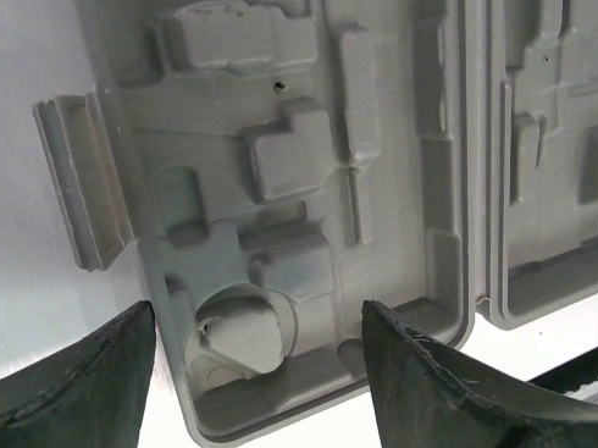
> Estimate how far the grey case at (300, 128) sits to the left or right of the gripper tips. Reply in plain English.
The off-center distance of the grey case at (300, 128) from the gripper centerline is 14 mm right.
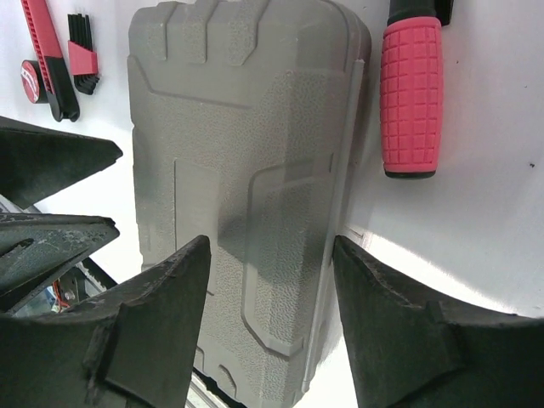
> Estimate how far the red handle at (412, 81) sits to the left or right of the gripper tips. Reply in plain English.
The off-center distance of the red handle at (412, 81) from the gripper centerline is 50 mm right.
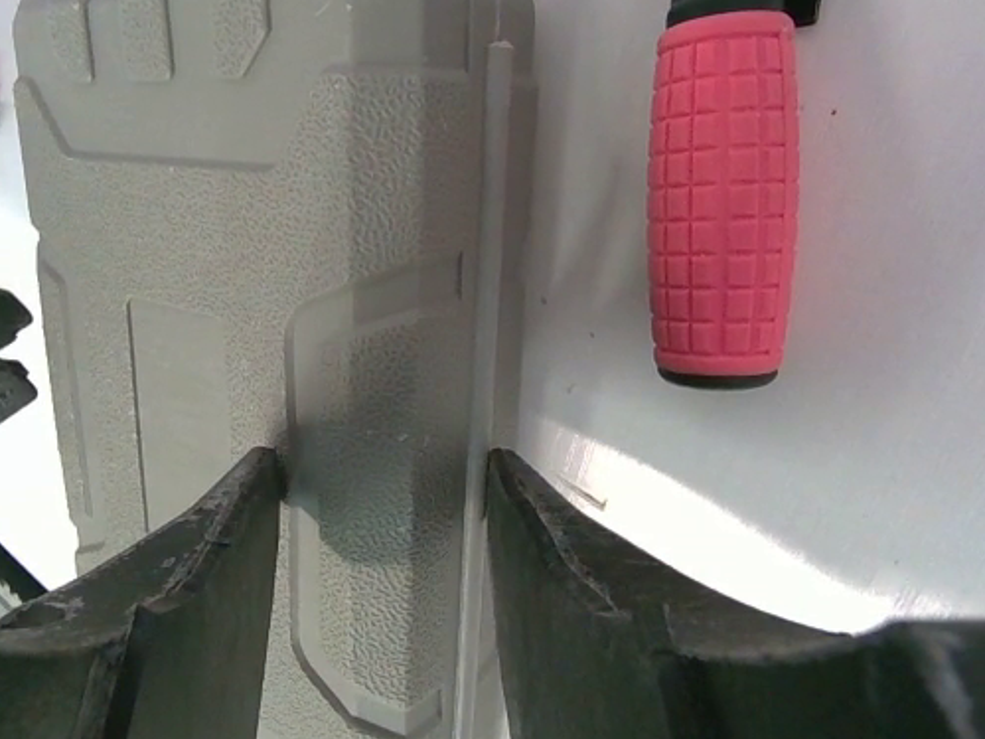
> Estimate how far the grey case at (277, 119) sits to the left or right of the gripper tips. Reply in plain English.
The off-center distance of the grey case at (277, 119) from the gripper centerline is 18 mm left.
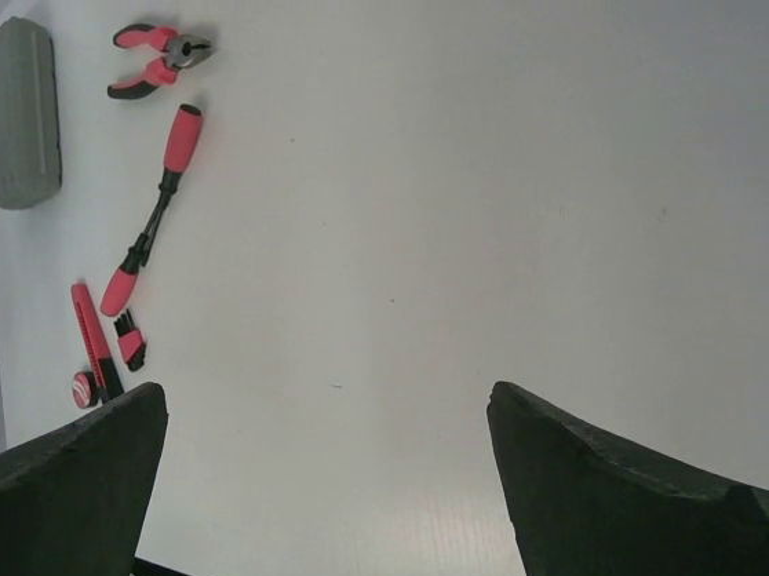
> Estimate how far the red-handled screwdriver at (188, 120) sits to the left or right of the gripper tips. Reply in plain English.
The off-center distance of the red-handled screwdriver at (188, 120) from the gripper centerline is 116 mm left.
